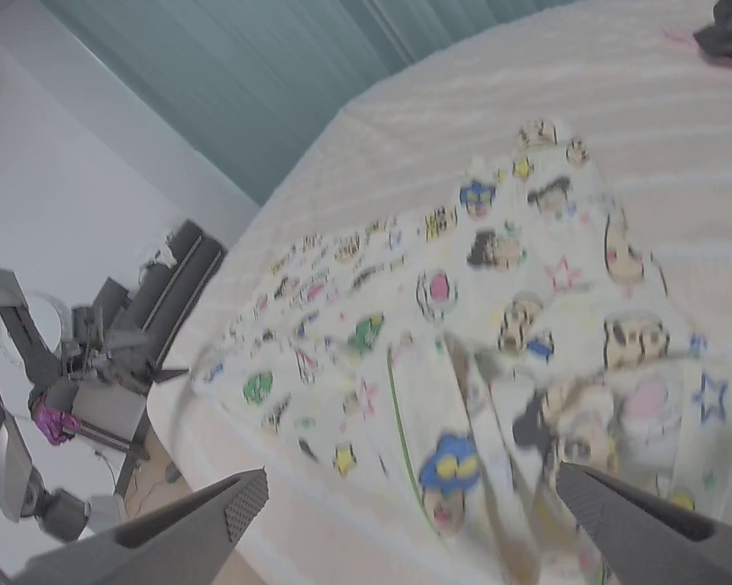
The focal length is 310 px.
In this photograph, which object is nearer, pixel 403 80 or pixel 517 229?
pixel 517 229

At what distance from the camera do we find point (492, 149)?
1.183 feet

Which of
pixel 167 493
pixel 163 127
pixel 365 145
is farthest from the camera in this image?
pixel 163 127

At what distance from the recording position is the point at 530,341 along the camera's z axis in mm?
179

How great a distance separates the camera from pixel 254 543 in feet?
0.78

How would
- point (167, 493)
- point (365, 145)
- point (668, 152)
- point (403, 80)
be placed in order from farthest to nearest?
1. point (167, 493)
2. point (403, 80)
3. point (365, 145)
4. point (668, 152)

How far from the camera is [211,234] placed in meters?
2.16

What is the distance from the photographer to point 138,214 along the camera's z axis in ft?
6.21

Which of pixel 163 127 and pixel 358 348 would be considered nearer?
pixel 358 348

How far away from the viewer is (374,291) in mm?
337

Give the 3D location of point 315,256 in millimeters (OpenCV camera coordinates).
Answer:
(-78, -55, 484)

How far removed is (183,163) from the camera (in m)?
2.00

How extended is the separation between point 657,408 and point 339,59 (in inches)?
69.69

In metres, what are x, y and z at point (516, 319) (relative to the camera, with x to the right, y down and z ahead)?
(0.102, 0.017, 0.193)

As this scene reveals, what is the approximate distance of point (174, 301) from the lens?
1.89 metres

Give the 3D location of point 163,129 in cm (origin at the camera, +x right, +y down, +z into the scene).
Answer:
(-144.6, -115.9, 187.5)

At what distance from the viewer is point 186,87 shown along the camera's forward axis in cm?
164.5

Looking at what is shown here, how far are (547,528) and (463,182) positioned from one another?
31.5 centimetres

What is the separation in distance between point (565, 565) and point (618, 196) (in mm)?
267

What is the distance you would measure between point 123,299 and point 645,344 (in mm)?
2354

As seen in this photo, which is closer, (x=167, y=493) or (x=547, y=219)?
(x=547, y=219)

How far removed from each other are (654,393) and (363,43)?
1.67 meters

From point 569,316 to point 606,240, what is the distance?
2.35 inches
